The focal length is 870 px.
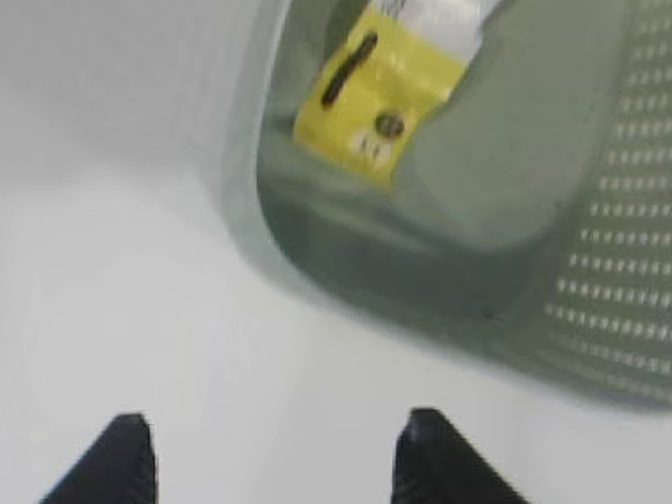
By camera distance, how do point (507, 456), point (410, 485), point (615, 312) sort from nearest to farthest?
1. point (410, 485)
2. point (615, 312)
3. point (507, 456)

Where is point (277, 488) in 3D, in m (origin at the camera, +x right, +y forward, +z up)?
(-0.019, 0.286, -0.078)

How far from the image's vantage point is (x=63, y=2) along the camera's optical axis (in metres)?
0.275

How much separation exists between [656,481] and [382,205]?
0.477 ft

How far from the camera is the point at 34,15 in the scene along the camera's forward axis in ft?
0.892

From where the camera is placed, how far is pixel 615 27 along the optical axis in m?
0.338

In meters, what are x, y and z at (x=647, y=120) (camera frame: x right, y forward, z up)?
(0.110, 0.320, 0.047)

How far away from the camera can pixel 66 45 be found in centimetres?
27.4

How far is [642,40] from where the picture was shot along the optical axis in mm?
335

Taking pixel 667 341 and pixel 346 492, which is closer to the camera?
pixel 667 341

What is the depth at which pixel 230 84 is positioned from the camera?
0.291m

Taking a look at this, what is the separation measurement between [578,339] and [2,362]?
7.28 inches

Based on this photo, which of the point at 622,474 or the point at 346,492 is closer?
the point at 346,492

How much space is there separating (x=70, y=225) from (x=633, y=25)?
0.722 feet

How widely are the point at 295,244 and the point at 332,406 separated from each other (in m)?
0.056

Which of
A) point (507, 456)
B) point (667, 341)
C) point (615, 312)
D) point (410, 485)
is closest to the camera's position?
point (410, 485)

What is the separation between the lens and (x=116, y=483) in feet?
0.304

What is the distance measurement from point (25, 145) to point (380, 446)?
15.2 centimetres

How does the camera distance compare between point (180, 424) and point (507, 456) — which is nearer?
point (180, 424)

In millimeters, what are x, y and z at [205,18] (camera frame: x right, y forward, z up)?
(-43, 289, 78)

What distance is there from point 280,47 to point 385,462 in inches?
5.72

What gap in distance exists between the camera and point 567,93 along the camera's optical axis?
0.330m

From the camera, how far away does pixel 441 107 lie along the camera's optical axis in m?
0.314
